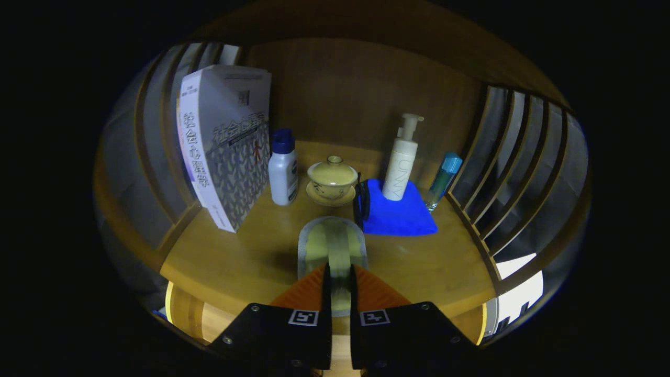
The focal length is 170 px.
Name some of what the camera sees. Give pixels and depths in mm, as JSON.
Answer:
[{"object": "light blue cap", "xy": [451, 163], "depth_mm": 239}, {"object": "white pump bottle", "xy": [402, 160], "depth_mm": 262}, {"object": "saucer", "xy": [332, 202], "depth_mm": 284}, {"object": "wooden counter", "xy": [235, 261], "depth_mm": 178}, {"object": "blue cloth", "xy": [400, 217], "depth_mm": 261}, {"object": "tall grey-and-white book", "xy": [227, 144], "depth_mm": 166}]

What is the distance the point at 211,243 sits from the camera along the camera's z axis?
0.619ft

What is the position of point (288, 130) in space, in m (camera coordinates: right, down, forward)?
(-0.071, -0.105, 0.217)

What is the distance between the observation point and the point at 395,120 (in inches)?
11.40

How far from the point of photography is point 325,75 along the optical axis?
235mm

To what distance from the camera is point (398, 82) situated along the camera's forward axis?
0.236 meters

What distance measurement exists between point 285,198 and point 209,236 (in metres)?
0.146

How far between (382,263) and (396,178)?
162 mm

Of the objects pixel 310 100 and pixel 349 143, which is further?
pixel 349 143

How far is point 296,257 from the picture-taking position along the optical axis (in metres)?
0.204

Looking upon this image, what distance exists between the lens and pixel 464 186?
31.3cm

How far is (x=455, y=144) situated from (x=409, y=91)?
0.566 feet

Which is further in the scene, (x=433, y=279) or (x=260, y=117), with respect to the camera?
(x=260, y=117)

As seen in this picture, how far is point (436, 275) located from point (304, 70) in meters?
0.443

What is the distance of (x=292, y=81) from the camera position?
0.787 ft

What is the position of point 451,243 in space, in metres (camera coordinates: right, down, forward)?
(0.197, 0.096, 0.245)

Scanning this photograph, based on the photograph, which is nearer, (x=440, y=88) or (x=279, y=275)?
(x=279, y=275)

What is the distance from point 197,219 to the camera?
0.702ft
